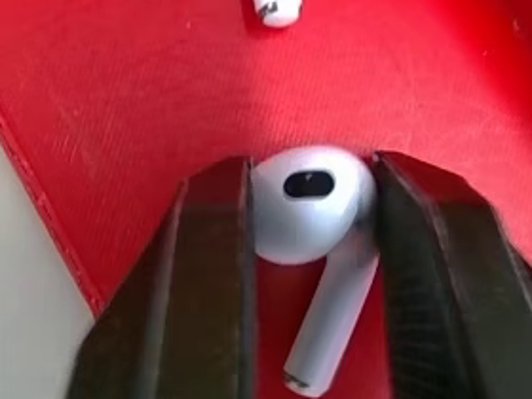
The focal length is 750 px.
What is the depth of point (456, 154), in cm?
10.9
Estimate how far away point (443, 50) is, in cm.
11.2
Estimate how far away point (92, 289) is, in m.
0.10
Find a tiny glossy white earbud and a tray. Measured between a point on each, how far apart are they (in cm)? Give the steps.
Tiny glossy white earbud: pixel (314, 192), depth ≈ 9.4 cm
Tray: pixel (491, 31), depth ≈ 11.2 cm
Offset across the image ≈ 3.6 cm
Depth offset = 11.2 - 9.4 = 1.8 cm
Distance = √(offset across the image² + depth offset²) = √(3.6² + 1.8²) = 4.0 cm
